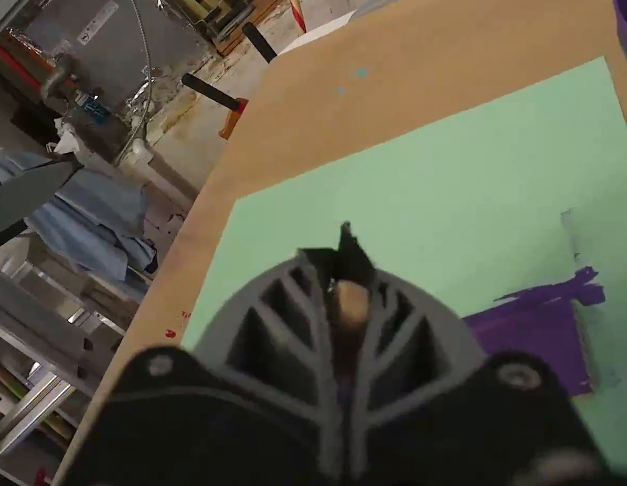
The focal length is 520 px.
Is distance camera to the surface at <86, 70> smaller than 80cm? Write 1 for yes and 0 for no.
0
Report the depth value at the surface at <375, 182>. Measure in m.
0.304m, roughly.
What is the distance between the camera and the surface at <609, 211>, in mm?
Depth: 196mm.
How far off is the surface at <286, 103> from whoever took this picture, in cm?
It's 44.4cm away.
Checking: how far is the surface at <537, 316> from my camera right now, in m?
That's 0.196m.
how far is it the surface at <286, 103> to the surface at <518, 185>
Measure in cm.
I'd say 26.1cm.
